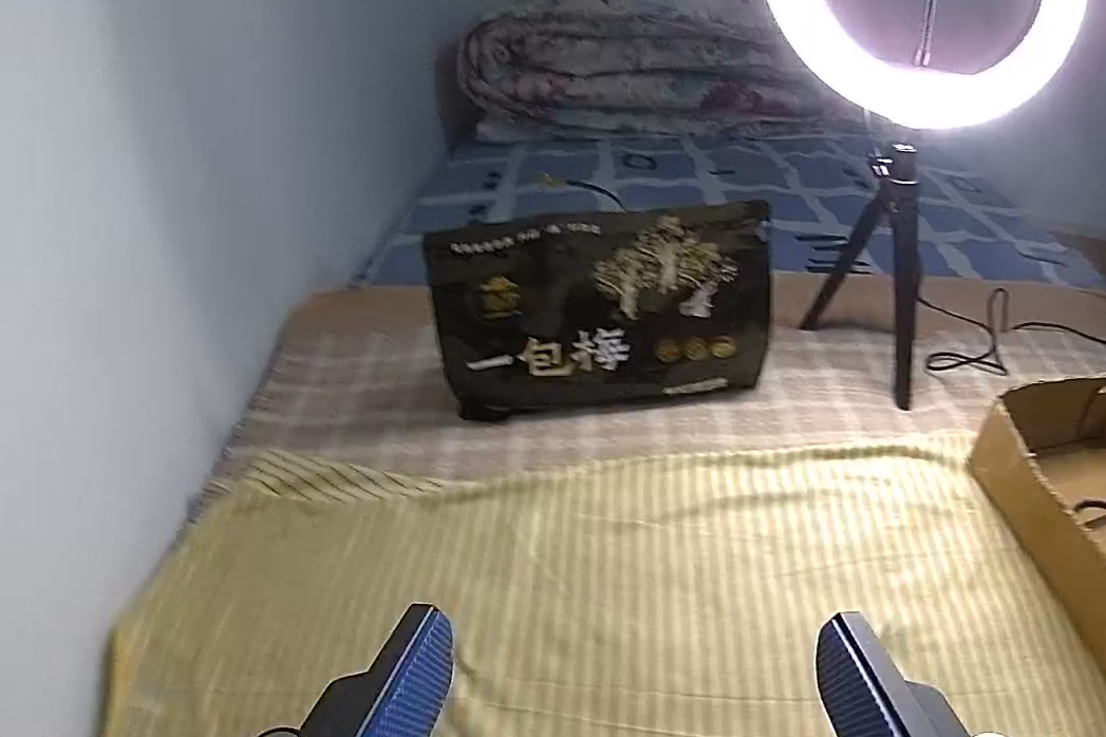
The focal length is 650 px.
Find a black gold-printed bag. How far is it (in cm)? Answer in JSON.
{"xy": [606, 314], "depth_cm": 44.3}
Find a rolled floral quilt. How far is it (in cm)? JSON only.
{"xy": [617, 60], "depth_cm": 99.7}
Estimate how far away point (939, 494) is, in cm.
40.3
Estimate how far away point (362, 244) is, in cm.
73.8
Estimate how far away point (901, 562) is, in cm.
36.8
